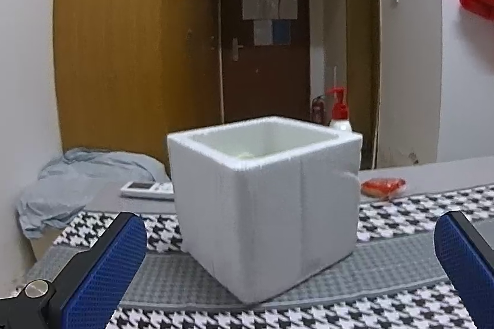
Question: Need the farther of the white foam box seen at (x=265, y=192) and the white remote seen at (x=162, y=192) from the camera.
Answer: the white remote

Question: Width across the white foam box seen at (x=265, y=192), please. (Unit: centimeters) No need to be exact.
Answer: around 23 centimeters

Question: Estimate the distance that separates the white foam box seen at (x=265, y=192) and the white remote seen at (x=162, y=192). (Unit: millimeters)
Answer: around 366 millimeters

